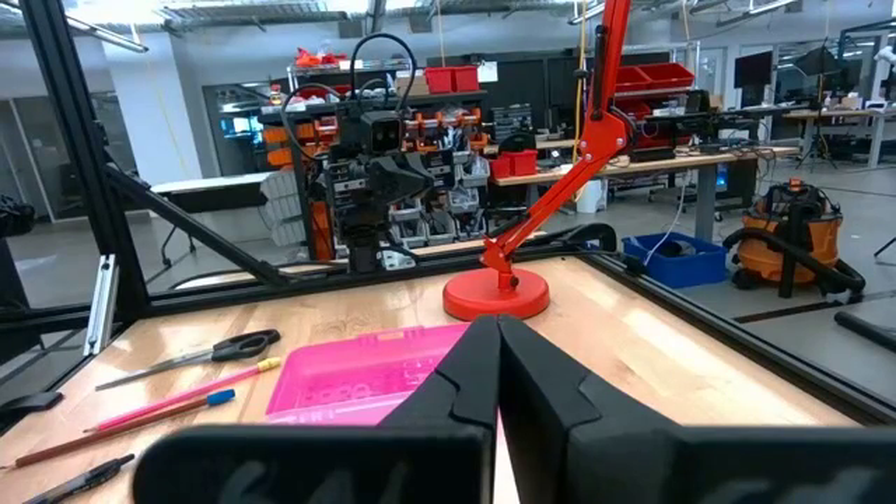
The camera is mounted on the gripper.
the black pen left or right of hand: Left
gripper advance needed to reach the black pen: 18.0 cm
